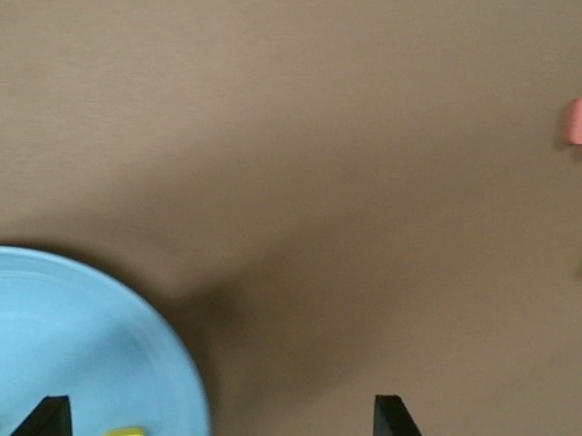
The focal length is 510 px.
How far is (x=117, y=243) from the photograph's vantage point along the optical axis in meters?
0.250

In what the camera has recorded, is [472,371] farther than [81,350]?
Yes

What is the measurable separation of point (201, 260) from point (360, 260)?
0.086m

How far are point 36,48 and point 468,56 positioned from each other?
217 millimetres

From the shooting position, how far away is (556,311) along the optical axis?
1.034 ft

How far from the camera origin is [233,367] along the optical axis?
27.4 cm

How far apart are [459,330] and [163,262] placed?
0.173m

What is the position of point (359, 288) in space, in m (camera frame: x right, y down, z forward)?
(0.037, 0.039, 0.284)

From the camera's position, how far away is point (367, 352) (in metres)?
0.291

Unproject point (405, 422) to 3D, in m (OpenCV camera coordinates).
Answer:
(0.029, 0.053, 0.134)

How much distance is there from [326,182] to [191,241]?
0.076 m

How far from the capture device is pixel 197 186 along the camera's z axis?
0.835 ft

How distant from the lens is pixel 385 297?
28.8 centimetres

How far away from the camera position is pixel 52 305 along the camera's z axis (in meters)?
0.238

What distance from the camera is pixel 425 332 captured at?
0.976ft

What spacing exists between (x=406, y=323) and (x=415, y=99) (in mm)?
123

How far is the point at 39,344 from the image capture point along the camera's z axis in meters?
0.241

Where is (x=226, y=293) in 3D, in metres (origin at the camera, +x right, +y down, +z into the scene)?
(-0.034, 0.040, 0.267)

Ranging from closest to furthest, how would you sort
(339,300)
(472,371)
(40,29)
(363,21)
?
(40,29), (363,21), (339,300), (472,371)

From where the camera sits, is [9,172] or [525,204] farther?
[525,204]

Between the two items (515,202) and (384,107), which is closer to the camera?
(384,107)

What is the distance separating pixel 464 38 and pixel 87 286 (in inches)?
9.00

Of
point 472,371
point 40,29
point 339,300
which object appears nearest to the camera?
point 40,29
